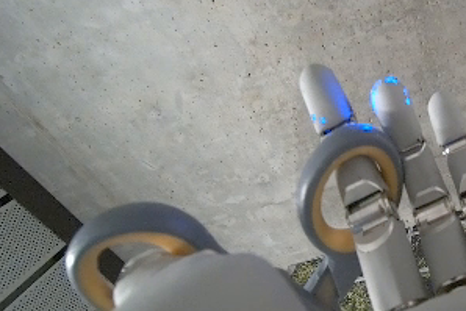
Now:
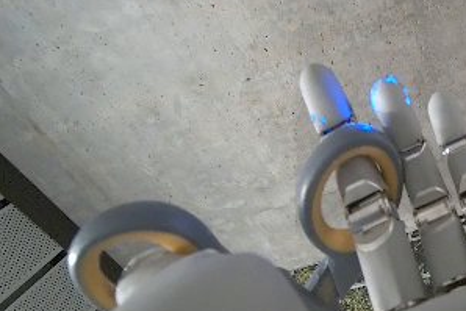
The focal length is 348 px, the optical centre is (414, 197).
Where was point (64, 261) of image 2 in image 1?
[63, 261]
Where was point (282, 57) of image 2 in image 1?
[282, 52]
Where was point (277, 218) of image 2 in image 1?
[278, 213]
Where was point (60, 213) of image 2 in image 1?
[62, 208]
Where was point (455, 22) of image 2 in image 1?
[456, 17]
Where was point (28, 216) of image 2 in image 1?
[31, 211]
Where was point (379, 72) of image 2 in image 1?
[379, 67]
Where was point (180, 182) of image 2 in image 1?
[182, 177]
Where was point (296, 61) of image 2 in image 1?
[296, 56]
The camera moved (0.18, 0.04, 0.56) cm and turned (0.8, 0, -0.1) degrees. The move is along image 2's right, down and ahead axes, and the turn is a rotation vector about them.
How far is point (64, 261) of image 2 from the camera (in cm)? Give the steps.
Match in image 1: (63, 261)
Lens distortion: small, but non-square pixels can throw off triangulation
Depth ≈ 113.5 cm
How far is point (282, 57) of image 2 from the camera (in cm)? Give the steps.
Match in image 1: (282, 52)
Lens distortion: small, but non-square pixels can throw off triangulation
Depth ≈ 87.3 cm
